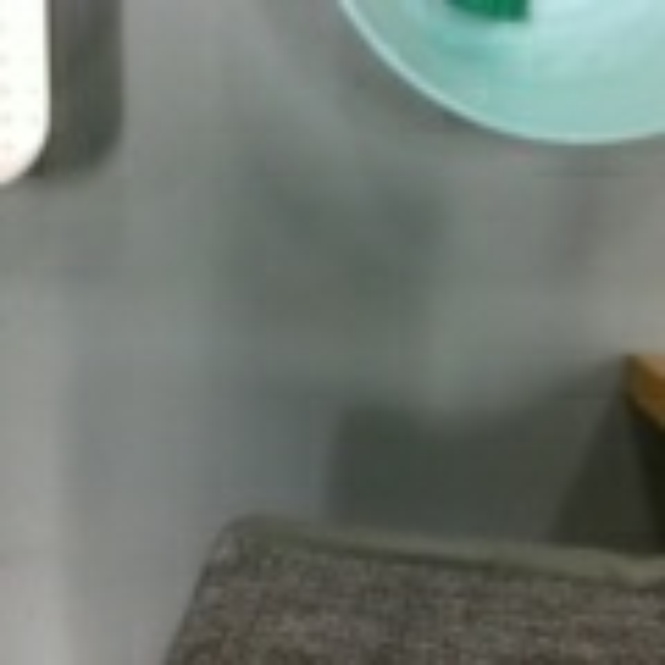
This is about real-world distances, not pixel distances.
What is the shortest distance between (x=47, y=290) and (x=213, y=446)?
2.53 inches

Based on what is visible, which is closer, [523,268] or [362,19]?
[362,19]

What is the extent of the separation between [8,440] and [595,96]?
18.6 centimetres

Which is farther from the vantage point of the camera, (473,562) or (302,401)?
(302,401)

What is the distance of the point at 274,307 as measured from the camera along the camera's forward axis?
24.0 cm

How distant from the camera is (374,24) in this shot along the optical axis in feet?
0.58

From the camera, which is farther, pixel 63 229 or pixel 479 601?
pixel 63 229

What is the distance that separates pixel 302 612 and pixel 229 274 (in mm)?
120

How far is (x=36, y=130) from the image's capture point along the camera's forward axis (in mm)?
192

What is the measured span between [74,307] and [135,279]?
0.75 inches

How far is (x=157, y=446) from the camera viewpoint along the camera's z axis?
0.25 meters

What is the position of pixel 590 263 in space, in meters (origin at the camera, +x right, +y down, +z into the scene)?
(0.066, -0.027, 0.241)

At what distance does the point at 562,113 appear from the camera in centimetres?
19.2

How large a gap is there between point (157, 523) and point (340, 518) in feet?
0.18

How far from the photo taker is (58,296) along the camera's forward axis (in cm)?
23.7

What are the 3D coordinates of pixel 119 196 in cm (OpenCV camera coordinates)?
(-6.5, -4.4, 22.9)

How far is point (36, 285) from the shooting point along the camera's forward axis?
23.6 centimetres

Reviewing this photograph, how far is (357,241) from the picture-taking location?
236 millimetres

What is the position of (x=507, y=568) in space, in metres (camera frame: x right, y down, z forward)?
(0.028, 0.040, 0.160)

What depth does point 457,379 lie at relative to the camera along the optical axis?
9.77 inches

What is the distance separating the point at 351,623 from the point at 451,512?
0.12 metres
